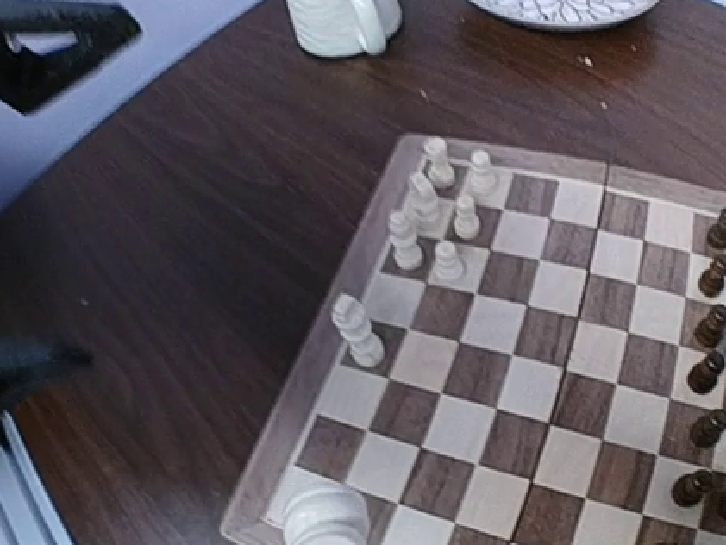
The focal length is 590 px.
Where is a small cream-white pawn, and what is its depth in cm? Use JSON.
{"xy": [402, 231], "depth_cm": 33.2}
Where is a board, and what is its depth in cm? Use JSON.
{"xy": [513, 444], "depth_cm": 27.3}
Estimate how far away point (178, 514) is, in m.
0.33
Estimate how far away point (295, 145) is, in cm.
45.2
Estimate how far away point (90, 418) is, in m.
0.38
